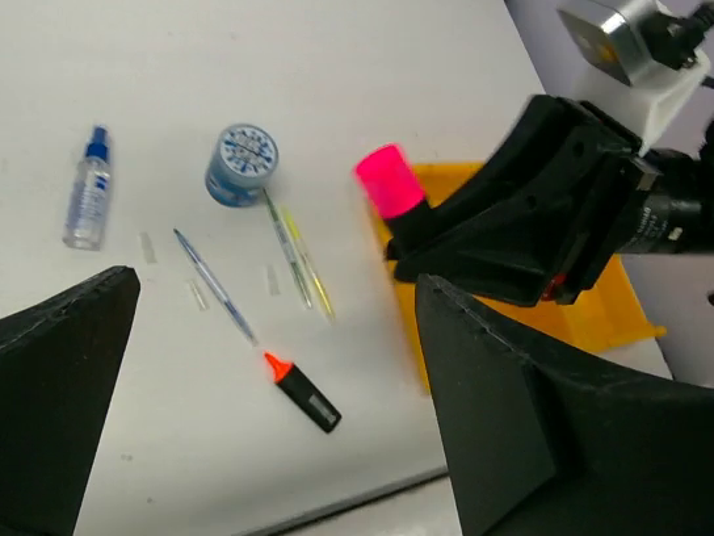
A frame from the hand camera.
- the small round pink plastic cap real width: 26 millimeters.
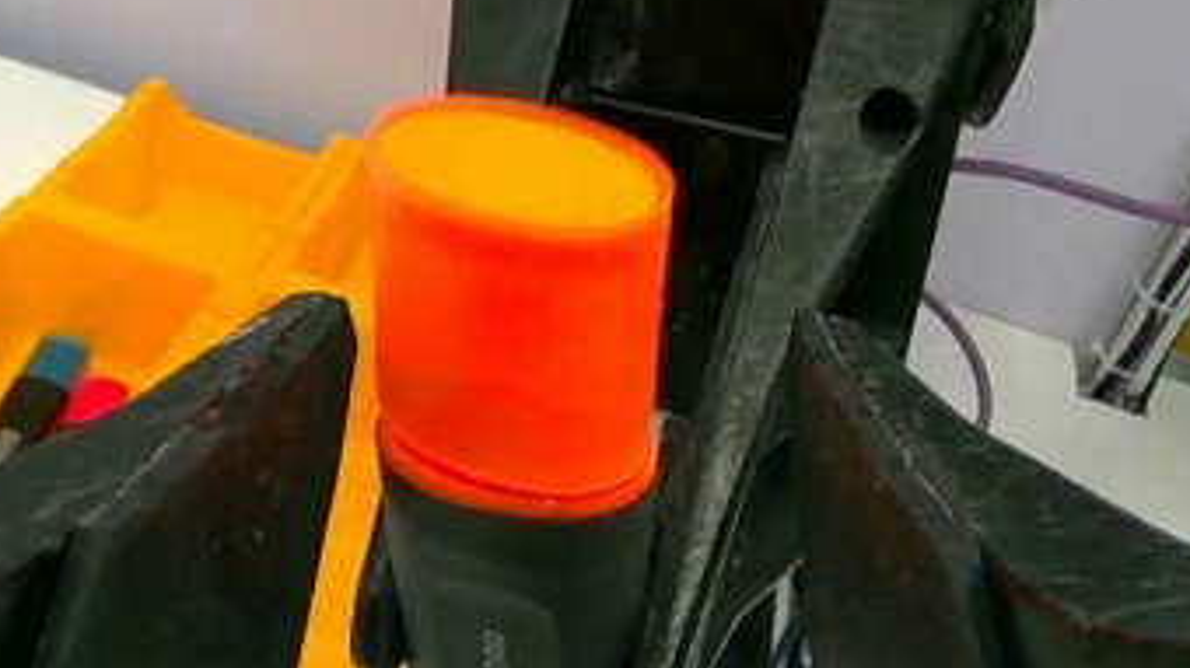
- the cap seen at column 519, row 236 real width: 24 millimeters.
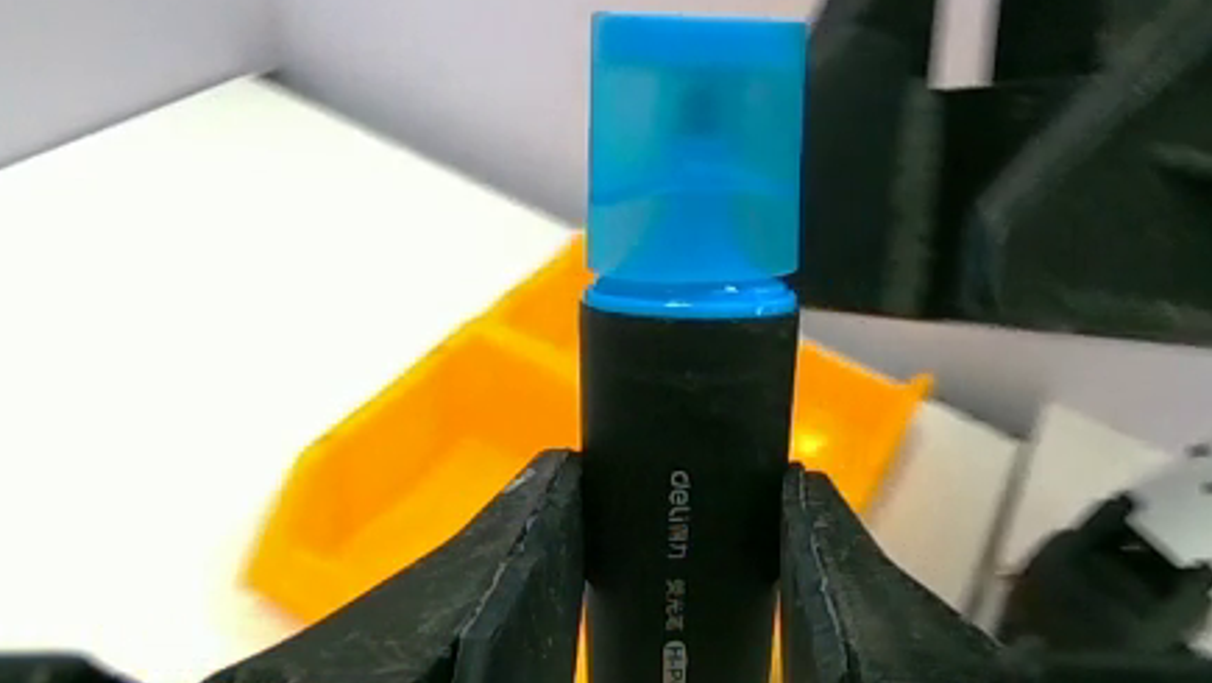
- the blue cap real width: 25 millimeters.
